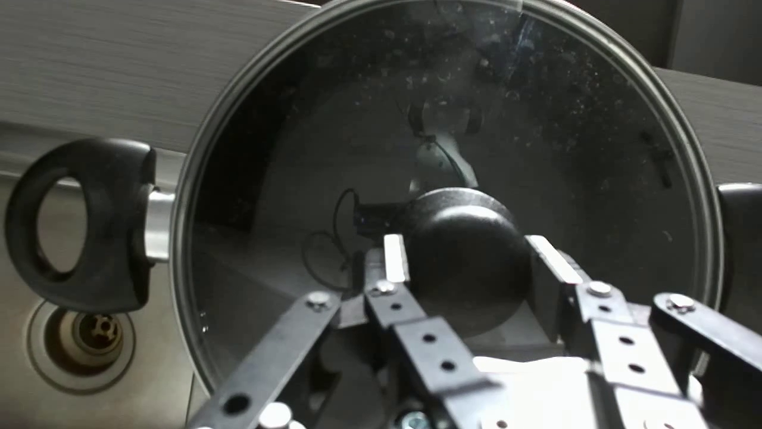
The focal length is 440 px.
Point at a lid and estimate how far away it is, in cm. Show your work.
Location: (414, 97)
Edge pixels: (177, 211), (688, 126)
Span in pixels = sqrt((688 - 177)**2 + (211 - 126)**2) = 518 px
True span ~ 23.4 cm
Depth = focal length * true span / span in pixels = 440 * 23.4 / 518 = 19.9 cm
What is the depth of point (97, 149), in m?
0.197
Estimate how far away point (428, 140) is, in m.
0.211
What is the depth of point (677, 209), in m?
0.204
